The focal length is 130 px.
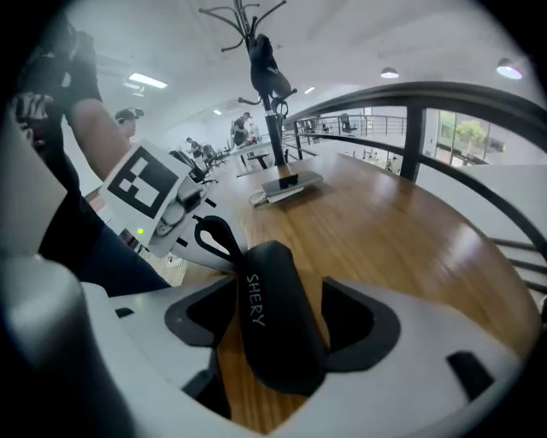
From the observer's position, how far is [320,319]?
0.12m

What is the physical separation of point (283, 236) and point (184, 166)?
0.615 feet

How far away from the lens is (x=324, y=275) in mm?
160

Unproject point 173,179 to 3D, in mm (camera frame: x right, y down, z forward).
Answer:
(-105, -38, 111)

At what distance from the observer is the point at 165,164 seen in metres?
0.10

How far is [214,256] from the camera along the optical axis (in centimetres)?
15.8

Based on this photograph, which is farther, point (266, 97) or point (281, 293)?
point (266, 97)

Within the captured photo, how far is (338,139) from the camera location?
78.4 centimetres

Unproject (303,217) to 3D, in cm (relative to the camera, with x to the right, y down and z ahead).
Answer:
(6.0, 0.3, 26.4)

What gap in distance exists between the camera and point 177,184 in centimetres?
11.3

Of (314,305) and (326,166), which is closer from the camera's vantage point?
(314,305)

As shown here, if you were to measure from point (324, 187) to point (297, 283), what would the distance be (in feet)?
0.96

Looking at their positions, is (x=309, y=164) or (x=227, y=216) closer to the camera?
(x=227, y=216)

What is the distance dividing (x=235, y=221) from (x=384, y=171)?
1.635ft

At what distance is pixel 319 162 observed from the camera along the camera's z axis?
1.736 feet

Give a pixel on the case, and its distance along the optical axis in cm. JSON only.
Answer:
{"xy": [272, 317], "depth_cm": 9.6}

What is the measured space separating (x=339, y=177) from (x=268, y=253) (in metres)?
0.36

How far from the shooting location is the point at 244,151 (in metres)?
1.74
